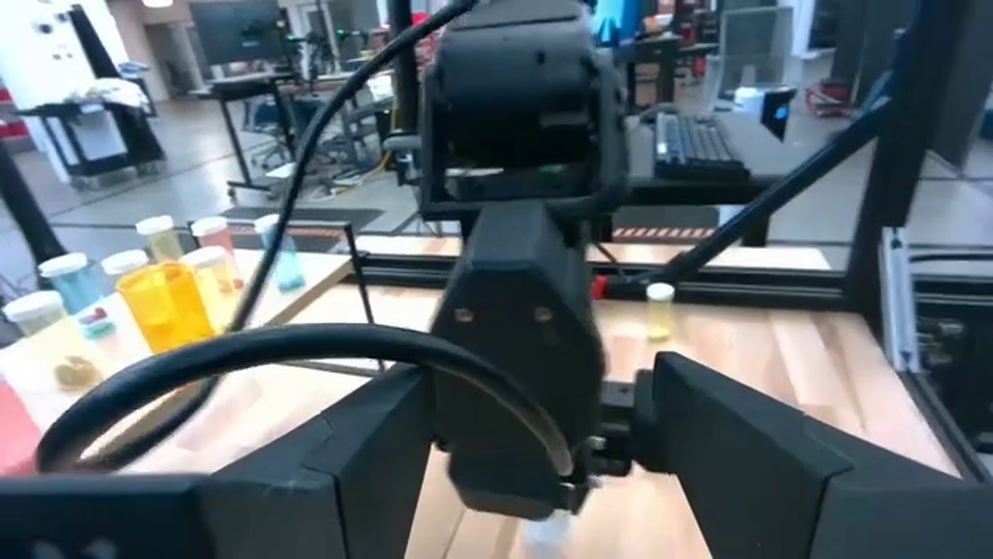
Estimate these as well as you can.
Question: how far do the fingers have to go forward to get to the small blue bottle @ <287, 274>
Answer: 12.2 inches.

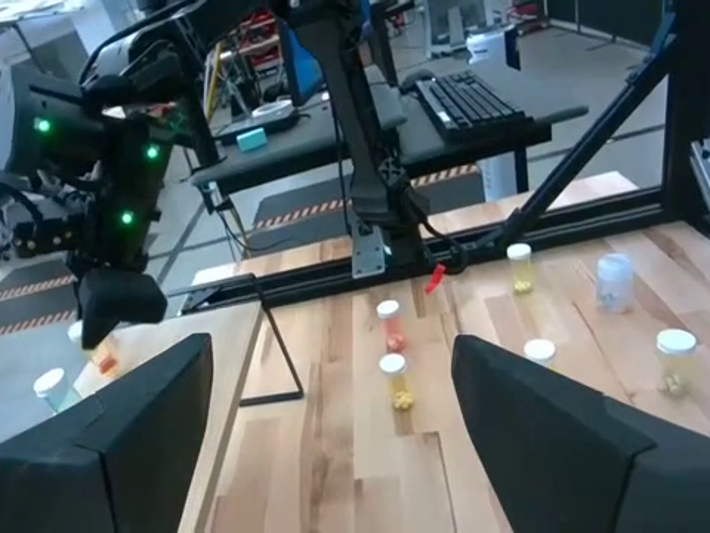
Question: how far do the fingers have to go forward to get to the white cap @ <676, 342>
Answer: 10.3 inches.

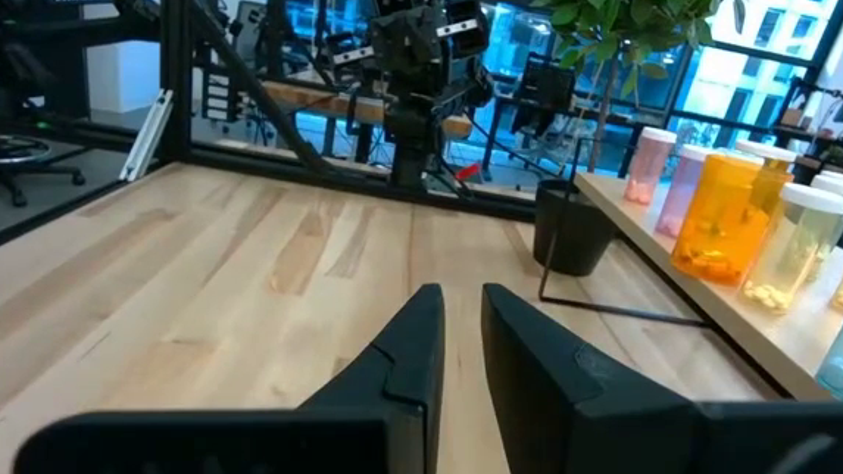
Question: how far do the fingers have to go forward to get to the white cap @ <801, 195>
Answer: 4.6 inches.

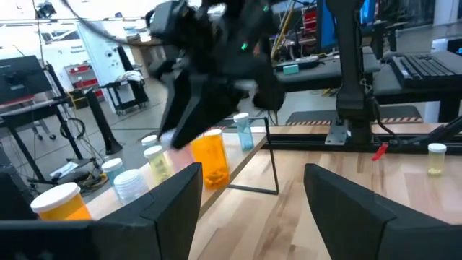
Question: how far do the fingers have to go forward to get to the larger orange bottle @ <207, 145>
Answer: 7.6 inches.

